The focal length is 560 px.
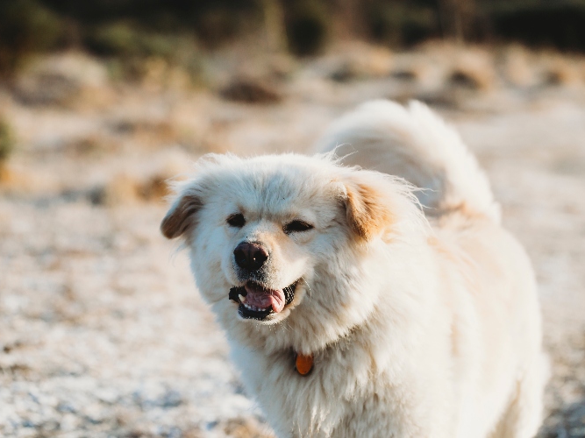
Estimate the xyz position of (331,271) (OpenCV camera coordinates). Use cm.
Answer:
(15, 21, 224)

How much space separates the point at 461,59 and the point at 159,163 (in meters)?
14.2

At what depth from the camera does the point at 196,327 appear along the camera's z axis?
4.78 m

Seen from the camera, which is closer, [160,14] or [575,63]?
[575,63]

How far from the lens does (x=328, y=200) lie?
2335 millimetres

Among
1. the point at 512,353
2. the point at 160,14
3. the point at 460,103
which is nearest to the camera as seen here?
the point at 512,353

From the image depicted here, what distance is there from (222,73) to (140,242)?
12101 mm

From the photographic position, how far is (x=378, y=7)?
30479 millimetres

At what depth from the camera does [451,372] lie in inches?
92.3

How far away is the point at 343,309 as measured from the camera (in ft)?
7.28

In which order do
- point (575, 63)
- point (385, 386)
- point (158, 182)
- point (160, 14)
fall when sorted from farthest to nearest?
point (160, 14) → point (575, 63) → point (158, 182) → point (385, 386)

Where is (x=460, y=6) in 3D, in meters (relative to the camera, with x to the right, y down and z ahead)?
(7.87, -9.94, 26.23)

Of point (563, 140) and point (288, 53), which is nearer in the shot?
point (563, 140)

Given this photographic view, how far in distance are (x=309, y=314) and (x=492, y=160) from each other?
9030 mm

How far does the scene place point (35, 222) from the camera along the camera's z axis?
6.35m

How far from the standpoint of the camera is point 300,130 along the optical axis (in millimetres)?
11783

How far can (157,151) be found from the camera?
9.46 meters

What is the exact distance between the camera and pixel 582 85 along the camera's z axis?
17.5 m

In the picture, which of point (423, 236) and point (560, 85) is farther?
point (560, 85)

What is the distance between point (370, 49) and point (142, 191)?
16420 millimetres

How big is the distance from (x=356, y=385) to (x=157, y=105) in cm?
1116

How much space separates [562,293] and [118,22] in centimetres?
2199

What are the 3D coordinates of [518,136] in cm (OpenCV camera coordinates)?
(503, -184, 1248)
